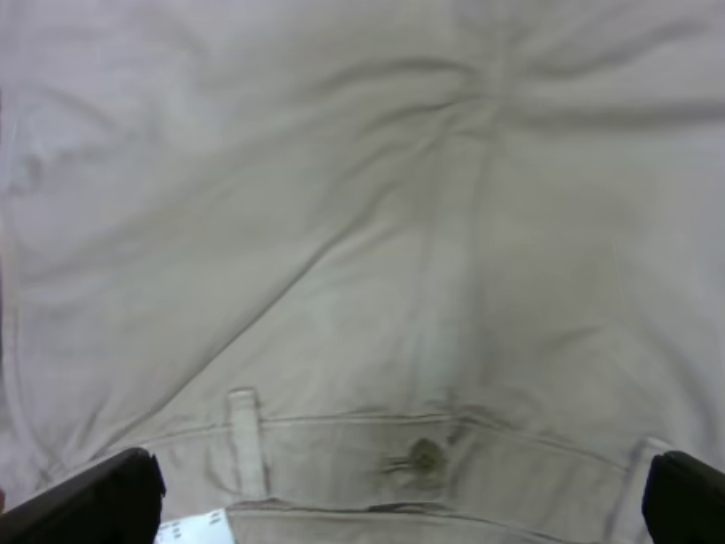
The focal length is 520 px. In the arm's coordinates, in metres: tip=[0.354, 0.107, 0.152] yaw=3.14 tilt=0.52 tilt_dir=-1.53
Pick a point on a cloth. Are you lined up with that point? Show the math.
Cloth: at (430, 251)
Spot straight below the gripper: (413, 386)
Gap right in the picture ≈ 0.009 m
Gap up in the picture ≈ 0.067 m
Picture right, in the arm's axes = (cos(yaw), sin(yaw)) = (cos(3.14), sin(3.14)) = (-1.000, 0.002)
Picture up, in the arm's axes = (-sin(yaw), cos(yaw)) = (-0.002, -1.000)
Move = gap right · picture right + gap up · picture up = 0.009 · (-1.000, 0.002) + 0.067 · (-0.002, -1.000) = (-0.009, -0.067) m
New position = tip + move = (0.354, 0.107) + (-0.009, -0.067) = (0.345, 0.040) m
Distance to move = √((-0.009)² + (-0.067)²) = 0.068 m
Lined up (within 0.02 m)? 0.068 ≥ 0.02, so no
